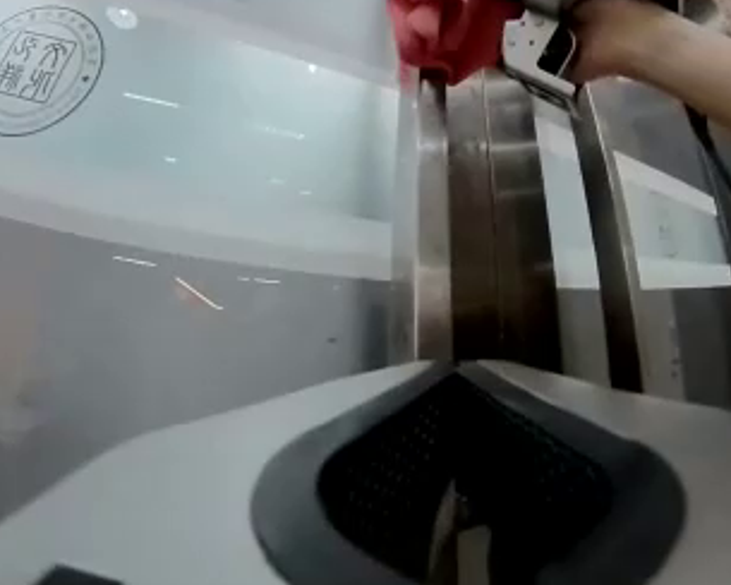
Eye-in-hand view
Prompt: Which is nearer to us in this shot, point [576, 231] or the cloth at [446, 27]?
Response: The cloth at [446, 27].

